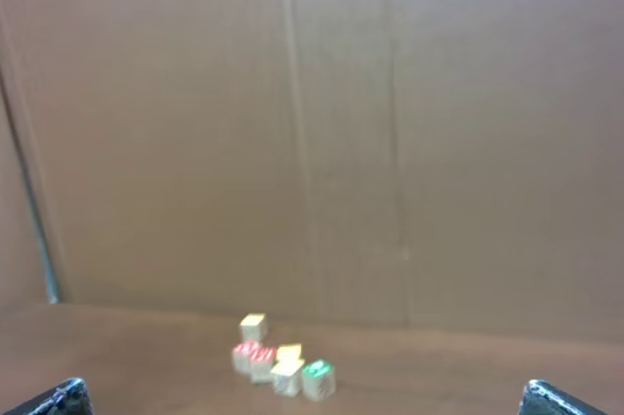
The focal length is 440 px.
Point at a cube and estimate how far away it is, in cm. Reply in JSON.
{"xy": [316, 374], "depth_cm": 50.4}
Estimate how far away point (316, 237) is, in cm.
68.7
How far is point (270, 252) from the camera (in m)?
0.732
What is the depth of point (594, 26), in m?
0.473
